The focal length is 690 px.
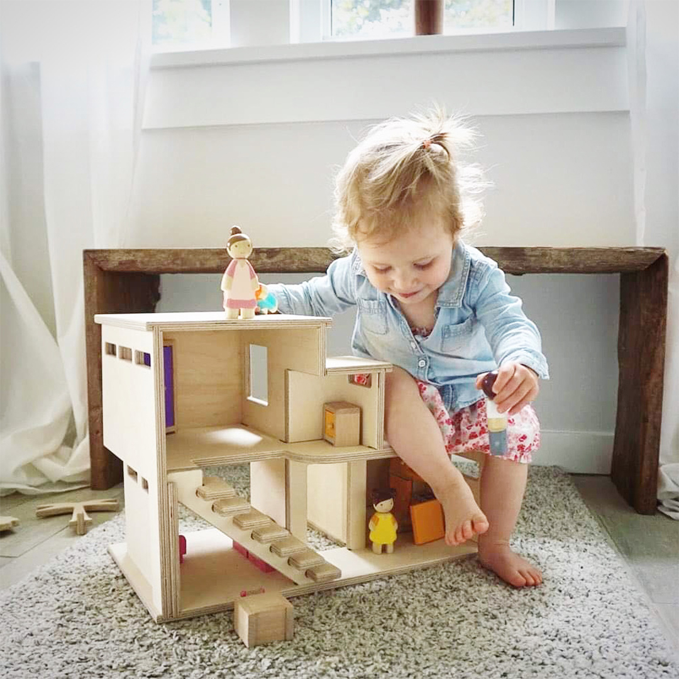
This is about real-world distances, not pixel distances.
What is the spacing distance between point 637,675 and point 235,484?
807 millimetres

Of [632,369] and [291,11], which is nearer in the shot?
[632,369]

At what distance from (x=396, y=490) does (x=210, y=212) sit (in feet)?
2.47

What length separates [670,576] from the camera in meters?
0.92

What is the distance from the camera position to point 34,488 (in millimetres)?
1301

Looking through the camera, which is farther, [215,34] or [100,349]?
[215,34]

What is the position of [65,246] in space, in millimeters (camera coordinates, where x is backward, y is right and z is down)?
(-1386, -553, -189)

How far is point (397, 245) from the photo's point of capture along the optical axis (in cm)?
88

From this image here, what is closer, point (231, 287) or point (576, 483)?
point (231, 287)

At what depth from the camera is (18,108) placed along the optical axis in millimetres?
1434

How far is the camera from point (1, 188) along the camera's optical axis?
1430 millimetres

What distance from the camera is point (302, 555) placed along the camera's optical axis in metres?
0.82

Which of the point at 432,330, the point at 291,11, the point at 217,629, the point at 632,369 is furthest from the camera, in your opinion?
the point at 291,11

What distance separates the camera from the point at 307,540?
100cm

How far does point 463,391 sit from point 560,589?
0.30 meters

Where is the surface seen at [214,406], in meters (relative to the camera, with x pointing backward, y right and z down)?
(-1.03, -0.19, 0.10)

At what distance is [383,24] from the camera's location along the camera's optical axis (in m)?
1.55

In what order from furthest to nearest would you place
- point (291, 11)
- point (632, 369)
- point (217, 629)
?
1. point (291, 11)
2. point (632, 369)
3. point (217, 629)

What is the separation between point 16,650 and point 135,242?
95cm

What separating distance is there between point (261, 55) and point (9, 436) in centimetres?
93

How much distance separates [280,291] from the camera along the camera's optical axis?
1081 millimetres

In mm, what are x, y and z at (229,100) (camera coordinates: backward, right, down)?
(-1452, -232, -505)

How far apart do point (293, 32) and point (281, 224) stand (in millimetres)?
431
